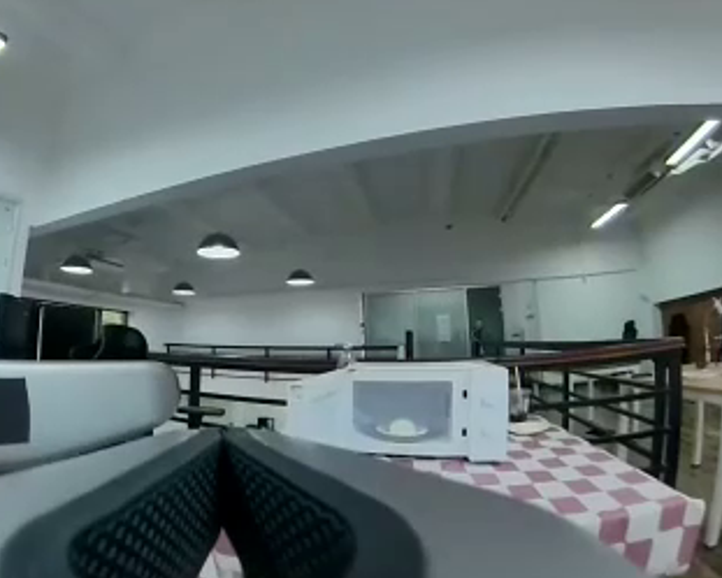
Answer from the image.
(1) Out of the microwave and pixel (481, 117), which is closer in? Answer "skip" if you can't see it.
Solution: the microwave
